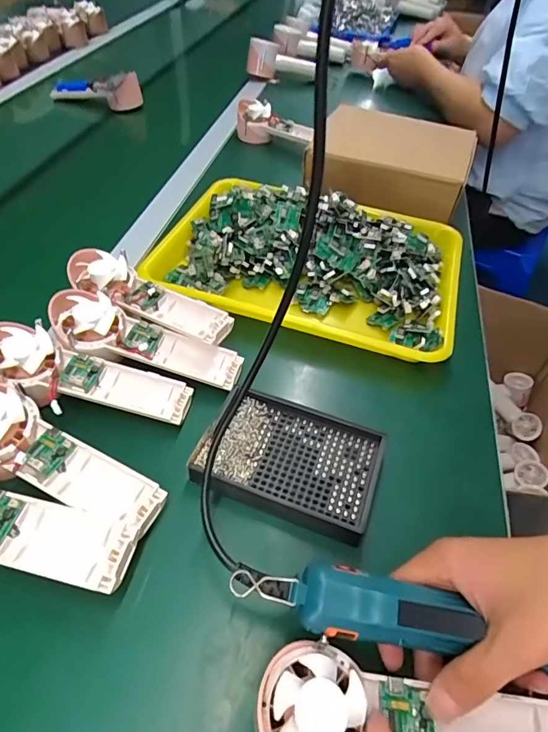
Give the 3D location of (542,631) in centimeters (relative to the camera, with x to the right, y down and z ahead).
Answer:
(13.7, 13.6, 22.9)

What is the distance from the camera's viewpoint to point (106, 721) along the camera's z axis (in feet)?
0.856

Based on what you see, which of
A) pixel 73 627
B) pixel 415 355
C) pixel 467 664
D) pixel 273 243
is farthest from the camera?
pixel 273 243

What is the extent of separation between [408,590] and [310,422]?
0.153 m

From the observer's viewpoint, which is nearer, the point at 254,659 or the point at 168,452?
the point at 254,659

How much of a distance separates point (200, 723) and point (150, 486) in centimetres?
14.4

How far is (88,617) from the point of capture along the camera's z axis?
0.954ft

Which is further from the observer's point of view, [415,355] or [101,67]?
[101,67]

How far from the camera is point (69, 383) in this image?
0.368 metres

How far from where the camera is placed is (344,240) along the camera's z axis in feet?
1.688

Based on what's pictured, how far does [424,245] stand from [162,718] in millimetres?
499

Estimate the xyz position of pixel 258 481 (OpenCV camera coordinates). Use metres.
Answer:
(-0.012, 0.088, 0.341)

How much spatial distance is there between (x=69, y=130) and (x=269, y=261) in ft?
1.994

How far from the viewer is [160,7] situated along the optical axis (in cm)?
123.0

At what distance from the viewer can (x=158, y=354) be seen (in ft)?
1.371

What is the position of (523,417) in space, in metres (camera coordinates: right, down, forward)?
(0.572, 0.119, 1.030)

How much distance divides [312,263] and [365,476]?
0.255 m

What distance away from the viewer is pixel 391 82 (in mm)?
910

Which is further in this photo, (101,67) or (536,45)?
(101,67)

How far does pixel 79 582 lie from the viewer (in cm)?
26.9

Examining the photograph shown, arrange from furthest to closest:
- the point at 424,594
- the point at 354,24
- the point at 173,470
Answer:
the point at 354,24 → the point at 173,470 → the point at 424,594

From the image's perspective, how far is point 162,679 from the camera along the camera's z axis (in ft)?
0.897

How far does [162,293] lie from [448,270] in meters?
0.322
